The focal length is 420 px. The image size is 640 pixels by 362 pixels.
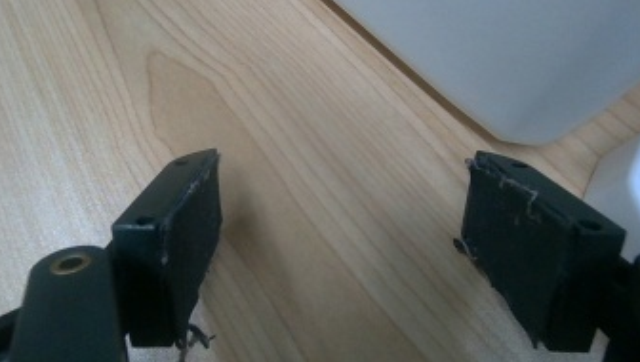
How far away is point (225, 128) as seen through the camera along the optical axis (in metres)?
0.12

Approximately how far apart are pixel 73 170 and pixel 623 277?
126mm

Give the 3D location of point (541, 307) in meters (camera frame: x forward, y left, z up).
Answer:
(0.072, -0.037, -0.021)

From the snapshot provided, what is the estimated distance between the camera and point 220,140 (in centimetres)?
11.8

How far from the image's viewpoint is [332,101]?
0.413 feet

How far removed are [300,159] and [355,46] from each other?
1.84 inches

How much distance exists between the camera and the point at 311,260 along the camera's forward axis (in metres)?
0.10

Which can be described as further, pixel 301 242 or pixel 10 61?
pixel 10 61

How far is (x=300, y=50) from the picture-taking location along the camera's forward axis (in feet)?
0.44

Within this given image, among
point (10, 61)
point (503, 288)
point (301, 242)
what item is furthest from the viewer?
point (10, 61)

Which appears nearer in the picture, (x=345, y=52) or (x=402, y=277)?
(x=402, y=277)

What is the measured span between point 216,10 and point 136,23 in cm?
2.8

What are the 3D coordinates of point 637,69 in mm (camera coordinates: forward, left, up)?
(84, -63, 22)

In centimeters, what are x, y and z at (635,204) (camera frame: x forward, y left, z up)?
(9.6, -7.1, -0.5)

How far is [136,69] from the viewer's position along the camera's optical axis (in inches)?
5.07

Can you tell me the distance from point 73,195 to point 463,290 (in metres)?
0.10

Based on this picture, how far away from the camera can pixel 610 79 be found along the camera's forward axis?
8.6 cm

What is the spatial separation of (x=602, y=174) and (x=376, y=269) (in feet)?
0.21

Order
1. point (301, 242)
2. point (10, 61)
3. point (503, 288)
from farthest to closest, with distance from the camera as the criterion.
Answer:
point (10, 61) > point (301, 242) > point (503, 288)

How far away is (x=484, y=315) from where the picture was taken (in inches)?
3.91

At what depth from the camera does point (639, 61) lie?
8.1 cm

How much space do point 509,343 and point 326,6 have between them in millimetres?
117
